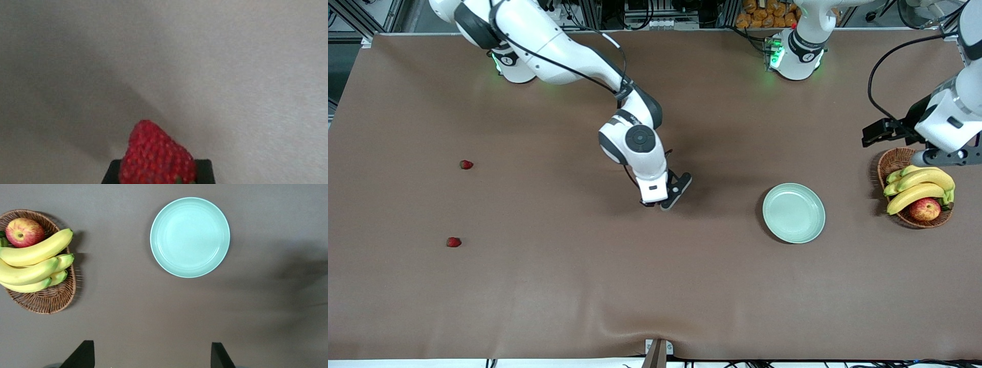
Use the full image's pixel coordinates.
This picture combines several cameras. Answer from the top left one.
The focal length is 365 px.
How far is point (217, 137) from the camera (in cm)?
17.7
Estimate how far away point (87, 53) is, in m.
0.178
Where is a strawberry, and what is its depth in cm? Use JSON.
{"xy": [156, 175], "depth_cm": 13.1}
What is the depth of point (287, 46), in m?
0.177
